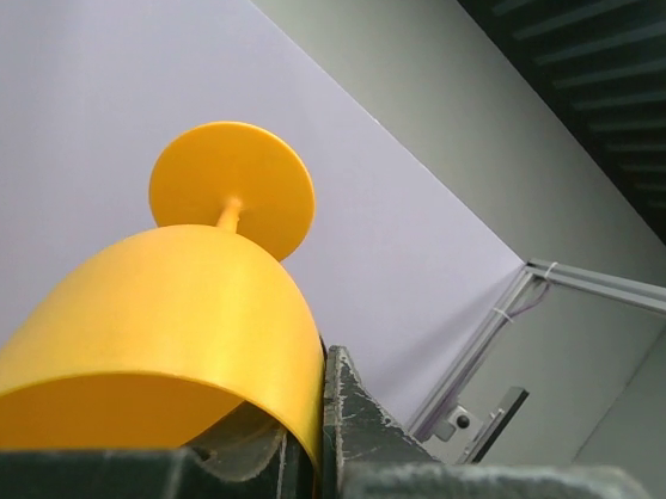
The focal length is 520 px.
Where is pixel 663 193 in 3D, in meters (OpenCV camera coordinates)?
(1.659, -0.280, 2.514)

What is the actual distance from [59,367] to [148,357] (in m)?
0.015

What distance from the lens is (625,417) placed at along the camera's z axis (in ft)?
9.085

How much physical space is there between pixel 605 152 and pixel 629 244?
56.0 centimetres

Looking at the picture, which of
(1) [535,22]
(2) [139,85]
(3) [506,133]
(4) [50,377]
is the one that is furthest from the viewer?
(3) [506,133]

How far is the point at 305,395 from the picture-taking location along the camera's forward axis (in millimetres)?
102

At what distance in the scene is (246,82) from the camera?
2.477 ft

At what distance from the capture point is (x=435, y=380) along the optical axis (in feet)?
2.941

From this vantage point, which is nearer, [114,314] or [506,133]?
[114,314]

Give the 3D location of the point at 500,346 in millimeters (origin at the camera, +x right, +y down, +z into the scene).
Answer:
(834, 486, 2512)

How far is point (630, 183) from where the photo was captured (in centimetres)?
261.2

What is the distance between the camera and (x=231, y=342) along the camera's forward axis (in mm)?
93

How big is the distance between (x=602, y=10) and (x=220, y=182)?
205.4 cm

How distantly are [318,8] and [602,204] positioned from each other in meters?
1.738

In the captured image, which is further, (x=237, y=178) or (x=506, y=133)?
(x=506, y=133)

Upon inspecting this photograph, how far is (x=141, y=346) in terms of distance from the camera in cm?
8.5

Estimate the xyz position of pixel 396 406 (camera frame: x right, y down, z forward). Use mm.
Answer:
(111, 275, 884)

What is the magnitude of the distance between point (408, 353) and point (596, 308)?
226.7 cm

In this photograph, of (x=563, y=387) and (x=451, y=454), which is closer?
(x=451, y=454)

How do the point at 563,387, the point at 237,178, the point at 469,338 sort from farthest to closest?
the point at 563,387, the point at 469,338, the point at 237,178

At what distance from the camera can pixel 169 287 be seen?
0.100m

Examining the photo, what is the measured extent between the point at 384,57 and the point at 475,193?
0.731 m

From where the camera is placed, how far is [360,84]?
213.1 cm
